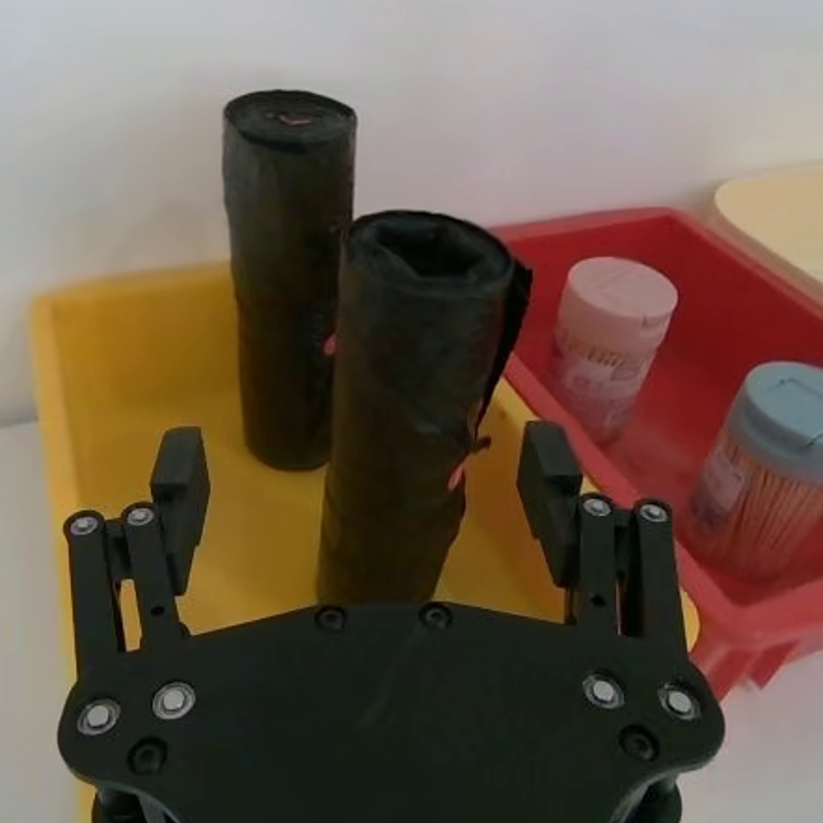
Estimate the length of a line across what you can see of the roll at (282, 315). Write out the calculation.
Actual size ≈ 16.5 cm
Edges: (278, 466), (290, 92)
Size in pixels = sqrt((290 - 278)^2 + (466 - 92)^2) = 374 px
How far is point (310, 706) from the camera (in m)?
0.109
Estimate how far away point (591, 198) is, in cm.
42.7
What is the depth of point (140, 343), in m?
0.367
